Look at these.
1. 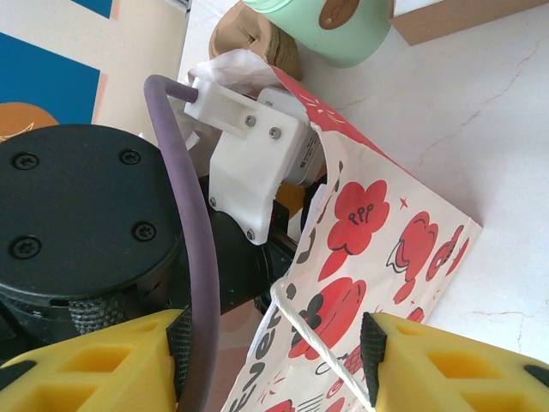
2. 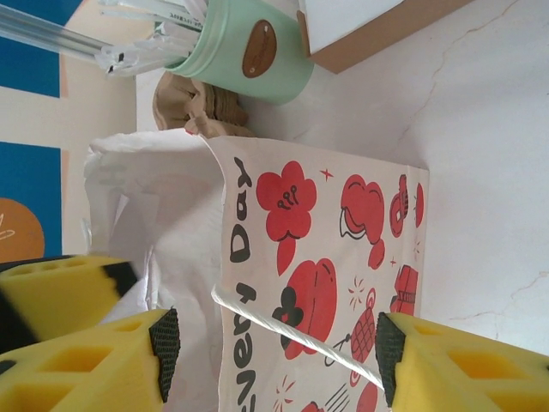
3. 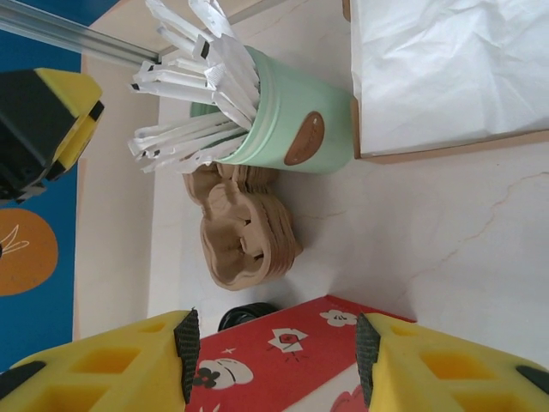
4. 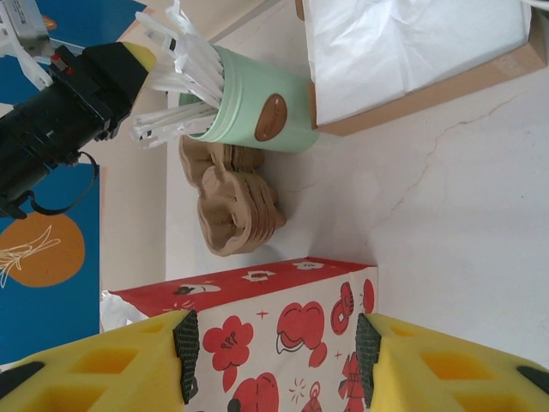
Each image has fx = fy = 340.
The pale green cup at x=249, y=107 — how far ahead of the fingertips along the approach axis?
30.5 cm
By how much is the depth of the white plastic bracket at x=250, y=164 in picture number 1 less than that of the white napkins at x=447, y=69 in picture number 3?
10.6 cm
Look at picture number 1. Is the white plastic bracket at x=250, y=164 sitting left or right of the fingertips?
left
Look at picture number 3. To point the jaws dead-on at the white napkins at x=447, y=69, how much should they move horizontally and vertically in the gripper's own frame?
right 13.9 cm, up 4.9 cm
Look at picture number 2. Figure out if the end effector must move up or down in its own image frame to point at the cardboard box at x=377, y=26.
up
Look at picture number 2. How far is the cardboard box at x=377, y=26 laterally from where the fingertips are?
right 9.3 cm
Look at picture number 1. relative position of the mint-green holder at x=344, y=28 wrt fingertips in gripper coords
right 7.2 cm, up 8.1 cm, forward 33.6 cm
